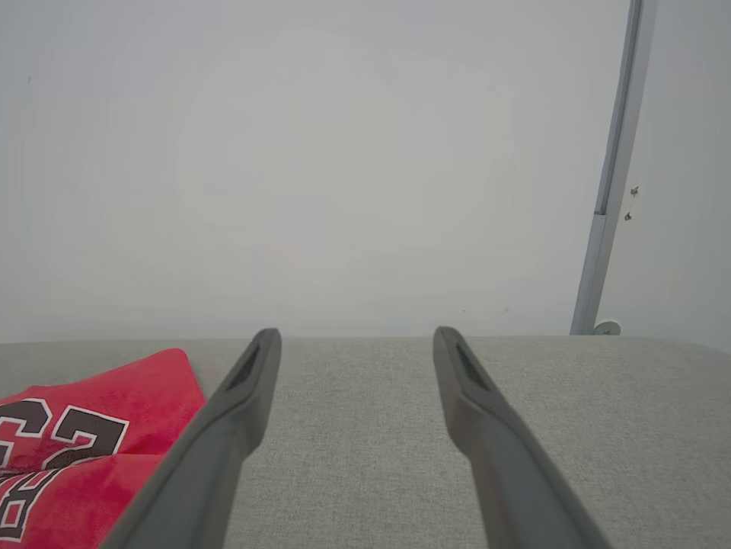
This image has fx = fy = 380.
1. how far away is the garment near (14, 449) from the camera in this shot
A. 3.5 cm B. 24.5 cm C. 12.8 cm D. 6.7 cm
B
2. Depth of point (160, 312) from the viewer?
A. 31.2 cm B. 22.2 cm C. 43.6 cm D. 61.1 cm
D
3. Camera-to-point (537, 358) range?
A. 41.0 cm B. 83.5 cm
A
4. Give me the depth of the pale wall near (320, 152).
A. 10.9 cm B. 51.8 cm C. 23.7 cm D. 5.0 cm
B
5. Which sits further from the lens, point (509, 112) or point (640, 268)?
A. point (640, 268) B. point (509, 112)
A
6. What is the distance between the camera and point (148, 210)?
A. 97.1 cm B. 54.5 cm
B
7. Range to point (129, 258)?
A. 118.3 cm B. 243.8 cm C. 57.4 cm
C
